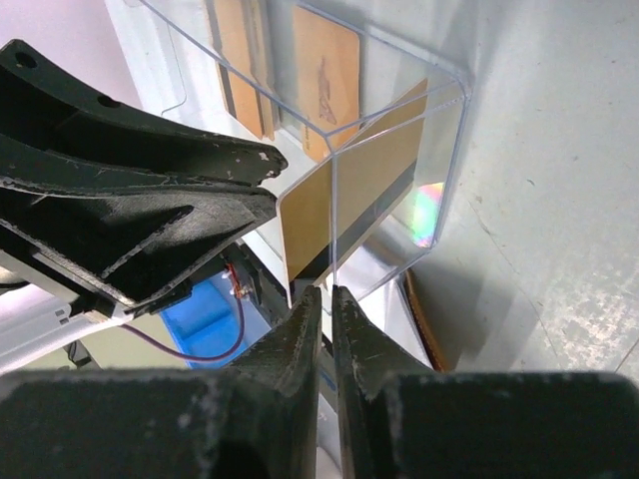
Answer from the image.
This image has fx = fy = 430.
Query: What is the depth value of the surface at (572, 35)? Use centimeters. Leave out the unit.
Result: 11.6
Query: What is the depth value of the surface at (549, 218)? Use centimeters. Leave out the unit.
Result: 14.9
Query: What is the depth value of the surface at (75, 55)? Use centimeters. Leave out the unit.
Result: 63.3
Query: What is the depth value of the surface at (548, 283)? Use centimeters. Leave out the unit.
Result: 16.2
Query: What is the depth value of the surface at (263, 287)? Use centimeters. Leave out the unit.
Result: 54.6
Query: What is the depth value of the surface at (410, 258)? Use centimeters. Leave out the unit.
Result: 23.0
